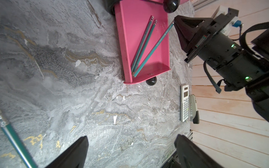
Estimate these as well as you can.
Input: The white calculator at pixel (184, 103) - right of the hand or not? Reply YES or NO.
Output: YES
Input: The white calculator at pixel (184, 103): how far in front of the fingers, along the direction the hand points?
Output: 313 millimetres
